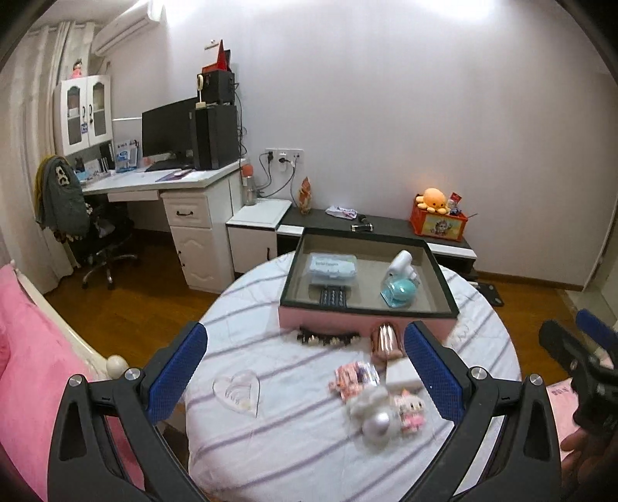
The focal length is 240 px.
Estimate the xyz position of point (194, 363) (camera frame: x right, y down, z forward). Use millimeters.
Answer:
(-50, 50, 92)

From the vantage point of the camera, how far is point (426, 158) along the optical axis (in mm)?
1260

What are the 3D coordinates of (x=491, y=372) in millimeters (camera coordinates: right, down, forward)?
(301, 189, 253)

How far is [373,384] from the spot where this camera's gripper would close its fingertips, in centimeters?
19.7

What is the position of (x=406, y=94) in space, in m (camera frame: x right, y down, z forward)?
(0.615, -0.947, 1.078)

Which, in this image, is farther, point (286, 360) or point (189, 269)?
point (189, 269)

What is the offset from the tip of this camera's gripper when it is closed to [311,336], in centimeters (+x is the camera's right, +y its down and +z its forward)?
(1.2, 8.5, 20.4)

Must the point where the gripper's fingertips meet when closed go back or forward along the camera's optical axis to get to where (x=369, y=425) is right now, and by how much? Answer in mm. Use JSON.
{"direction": "forward", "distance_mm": 74}

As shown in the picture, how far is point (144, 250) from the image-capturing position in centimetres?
181.6

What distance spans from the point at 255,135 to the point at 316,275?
1304mm

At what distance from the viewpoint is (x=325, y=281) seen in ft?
1.368

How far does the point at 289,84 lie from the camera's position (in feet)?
3.848

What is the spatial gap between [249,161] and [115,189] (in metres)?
0.930

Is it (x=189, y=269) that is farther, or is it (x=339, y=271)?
(x=189, y=269)

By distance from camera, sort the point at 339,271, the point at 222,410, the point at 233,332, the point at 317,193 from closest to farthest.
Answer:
1. the point at 222,410
2. the point at 233,332
3. the point at 339,271
4. the point at 317,193

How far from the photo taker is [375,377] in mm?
267

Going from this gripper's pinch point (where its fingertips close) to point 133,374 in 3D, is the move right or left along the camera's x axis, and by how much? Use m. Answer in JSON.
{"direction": "left", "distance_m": 0.061}

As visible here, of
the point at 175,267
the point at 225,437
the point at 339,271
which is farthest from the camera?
the point at 175,267

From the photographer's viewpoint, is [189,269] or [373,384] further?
[189,269]

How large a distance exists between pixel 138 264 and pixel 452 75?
268.2 centimetres

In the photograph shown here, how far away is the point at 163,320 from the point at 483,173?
2.252 m

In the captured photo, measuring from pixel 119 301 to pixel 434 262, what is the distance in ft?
5.903

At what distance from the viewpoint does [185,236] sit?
1.222 metres

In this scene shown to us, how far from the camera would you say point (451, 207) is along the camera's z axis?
1.295 m

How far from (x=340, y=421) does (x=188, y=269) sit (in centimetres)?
136.3

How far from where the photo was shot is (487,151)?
1.110 metres

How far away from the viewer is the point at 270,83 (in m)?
1.185
